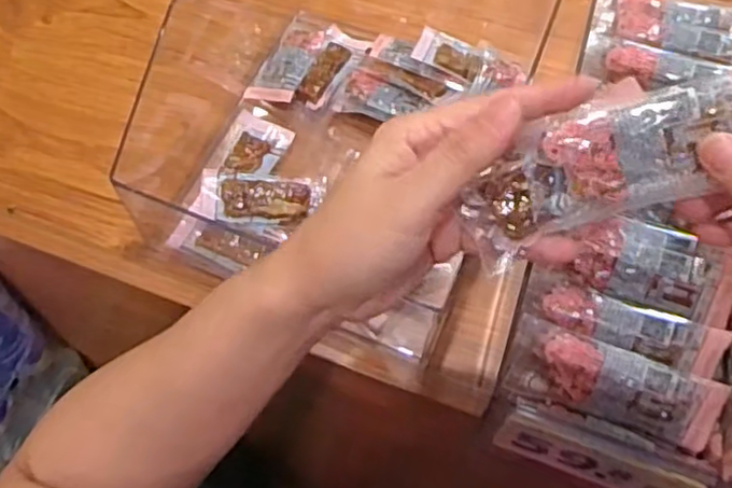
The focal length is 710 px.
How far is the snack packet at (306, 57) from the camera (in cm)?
57.1
